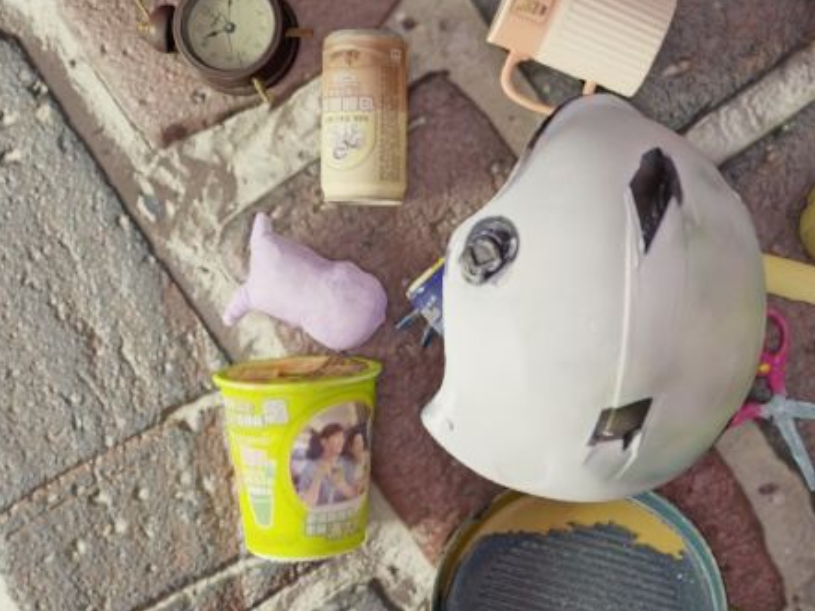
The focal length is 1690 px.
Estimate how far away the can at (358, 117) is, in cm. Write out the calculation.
Edge pixels: (364, 29), (363, 205)
Physical size ≈ 12.0 cm
Size in pixels = √((364 - 363)² + (205 - 29)²) = 176 px
Distance from the camera = focal length × physical size / size in pixels = 1690 × 12.0 / 176 = 115.2 cm
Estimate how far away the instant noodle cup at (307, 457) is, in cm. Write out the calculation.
Edge pixels: (297, 356), (297, 561)
Physical size ≈ 13.7 cm
Size in pixels = 561 - 356 = 205 px
Distance from the camera = focal length × physical size / size in pixels = 1690 × 13.7 / 205 = 112.9 cm
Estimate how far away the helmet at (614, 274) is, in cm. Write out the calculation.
Edge pixels: (594, 94), (594, 502)
Physical size ≈ 25.4 cm
Size in pixels = 502 - 94 = 408 px
Distance from the camera = focal length × physical size / size in pixels = 1690 × 25.4 / 408 = 105.2 cm
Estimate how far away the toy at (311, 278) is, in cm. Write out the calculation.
Edge pixels: (248, 270), (387, 315)
Physical size ≈ 10.1 cm
Size in pixels = √((387 - 248)² + (315 - 270)²) = 146 px
Distance from the camera = focal length × physical size / size in pixels = 1690 × 10.1 / 146 = 116.9 cm
